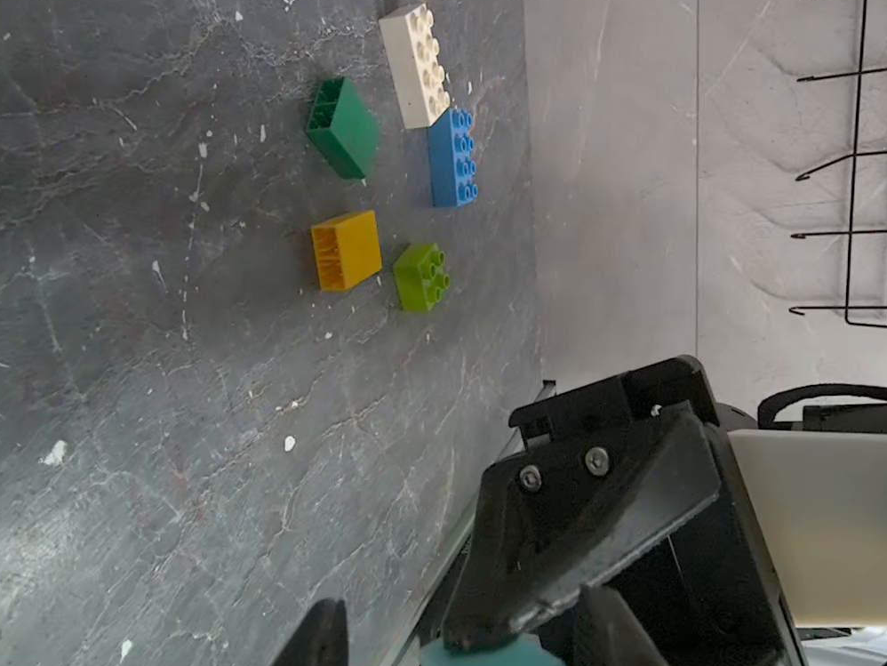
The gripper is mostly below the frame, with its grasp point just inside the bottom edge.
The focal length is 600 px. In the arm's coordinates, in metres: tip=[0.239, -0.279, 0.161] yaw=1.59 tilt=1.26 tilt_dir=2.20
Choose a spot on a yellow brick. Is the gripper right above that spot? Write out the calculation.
Yellow brick: pixel (348, 241)
Where the gripper would land: (463, 635)
Gap right in the image ≈ 0.163 m (measured parallel to the ground, though from here the point appears left of the landing spot)
Gap up in the image ≈ 0.100 m
Image right, in the arm's axes = (cos(yaw), sin(yaw)) = (cos(1.59), sin(1.59)) = (-0.019, 1.000)
Image up, in the arm's axes = (-sin(yaw), cos(yaw)) = (-1.000, -0.019)
Move = gap right × image right + gap up × image up = 0.163 × (-0.019, 1.000) + 0.100 × (-1.000, -0.019) = (-0.103, 0.161) m
Goal = tip + move = (0.239, -0.279) + (-0.103, 0.161) = (0.136, -0.118) m
Length of the move = √((-0.103)² + 0.161²) = 0.191 m
Lined up (within 0.02 m)? 0.191 ≥ 0.02, so no
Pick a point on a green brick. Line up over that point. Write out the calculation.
Green brick: pixel (342, 130)
Where the gripper would land: (463, 635)
Gap right in the image ≈ 0.151 m (measured parallel to the ground, though from here the point appears left of the landing spot)
Gap up in the image ≈ 0.149 m
Image right, in the arm's axes = (cos(yaw), sin(yaw)) = (cos(1.59), sin(1.59)) = (-0.019, 1.000)
Image up, in the arm's axes = (-sin(yaw), cos(yaw)) = (-1.000, -0.019)
Move = gap right × image right + gap up × image up = 0.151 × (-0.019, 1.000) + 0.149 × (-1.000, -0.019) = (-0.152, 0.148) m
Goal = tip + move = (0.239, -0.279) + (-0.152, 0.148) = (0.087, -0.131) m
Length of the move = √((-0.152)² + 0.148²) = 0.212 m
Already lined up (within 0.02 m)? 0.212 ≥ 0.02, so no
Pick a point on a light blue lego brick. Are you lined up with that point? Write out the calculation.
Light blue lego brick: pixel (449, 133)
Where the gripper would land: (463, 635)
Gap right in the image ≈ 0.278 m (measured parallel to the ground, though from here the point appears left of the landing spot)
Gap up in the image ≈ 0.191 m
Image right, in the arm's axes = (cos(yaw), sin(yaw)) = (cos(1.59), sin(1.59)) = (-0.019, 1.000)
Image up, in the arm's axes = (-sin(yaw), cos(yaw)) = (-1.000, -0.019)
Move = gap right × image right + gap up × image up = 0.278 × (-0.019, 1.000) + 0.191 × (-1.000, -0.019) = (-0.196, 0.274) m
Goal = tip + move = (0.239, -0.279) + (-0.196, 0.274) = (0.043, -0.005) m
Length of the move = √((-0.196)² + 0.274²) = 0.337 m
Lined up (within 0.02 m)? 0.337 ≥ 0.02, so no
